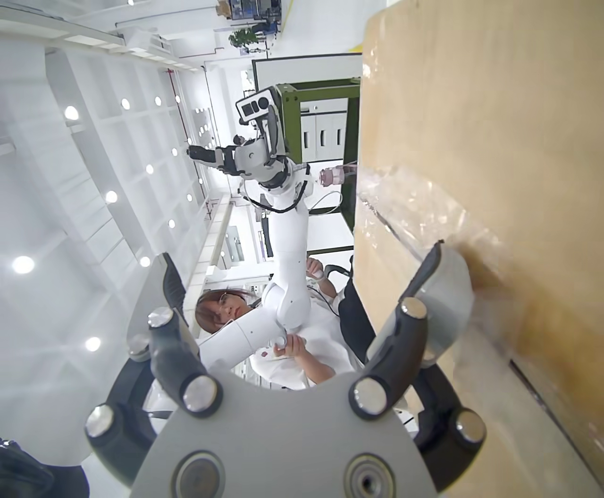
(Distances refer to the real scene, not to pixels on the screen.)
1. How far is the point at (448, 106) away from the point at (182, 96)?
7448 mm
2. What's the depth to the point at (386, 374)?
61 mm
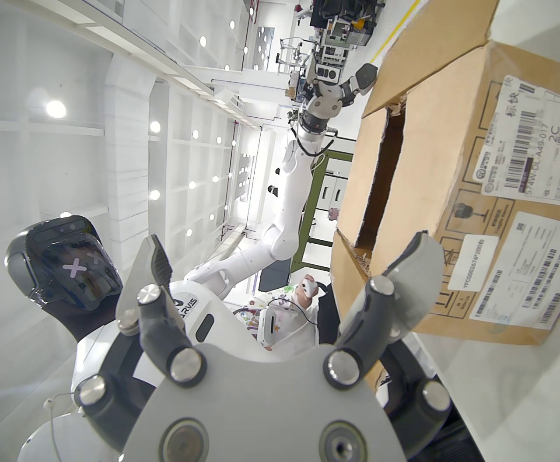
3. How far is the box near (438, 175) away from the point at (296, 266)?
1132 mm
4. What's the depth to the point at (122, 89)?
3888 mm
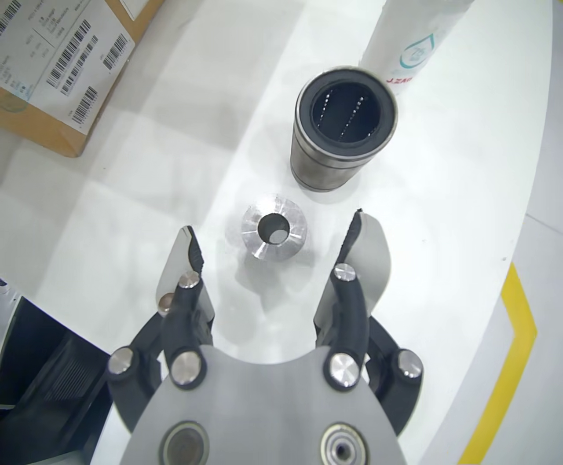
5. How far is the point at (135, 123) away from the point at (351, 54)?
202 mm
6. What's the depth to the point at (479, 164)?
161 mm
